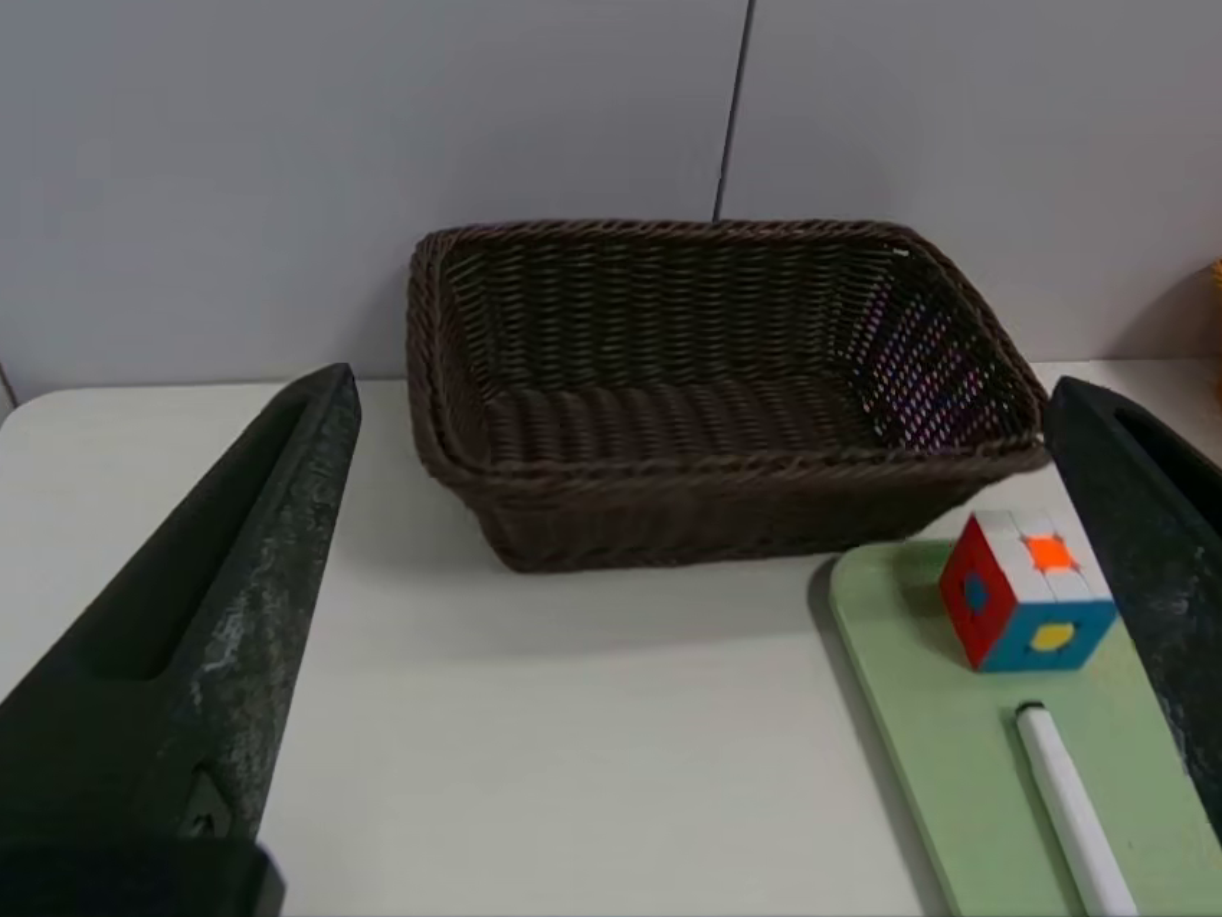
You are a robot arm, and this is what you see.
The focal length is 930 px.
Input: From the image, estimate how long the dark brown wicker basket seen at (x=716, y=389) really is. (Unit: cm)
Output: about 29.5 cm
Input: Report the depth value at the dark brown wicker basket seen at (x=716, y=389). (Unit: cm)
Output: about 56.5 cm
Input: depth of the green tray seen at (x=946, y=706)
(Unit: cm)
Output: about 42.2 cm
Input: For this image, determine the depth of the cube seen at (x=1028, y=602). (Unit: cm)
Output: about 40.2 cm
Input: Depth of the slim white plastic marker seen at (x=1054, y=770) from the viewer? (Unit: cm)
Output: about 38.7 cm
